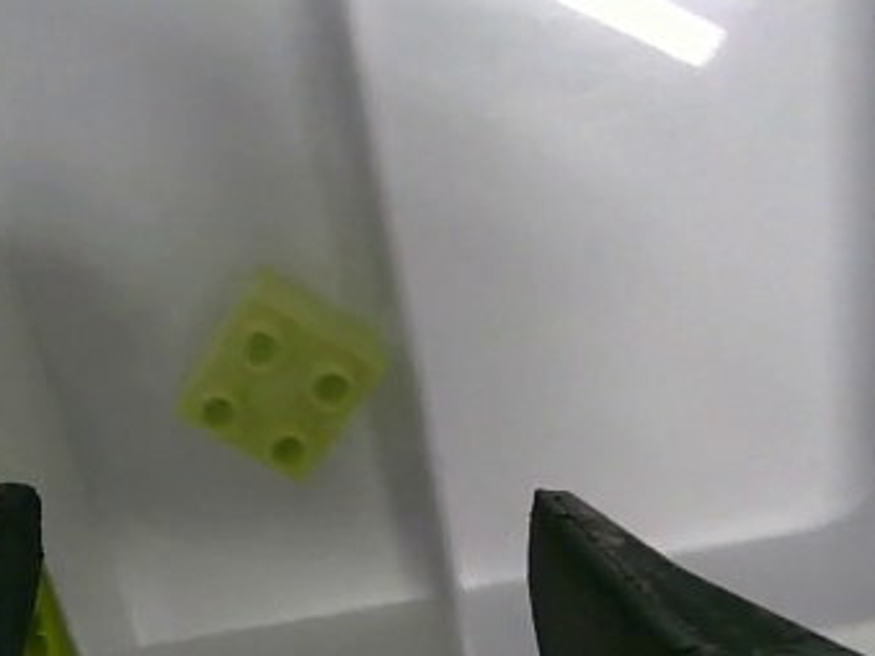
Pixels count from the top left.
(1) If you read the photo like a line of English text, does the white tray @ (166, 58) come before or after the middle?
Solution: before
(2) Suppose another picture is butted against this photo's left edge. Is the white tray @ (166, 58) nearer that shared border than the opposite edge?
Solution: yes
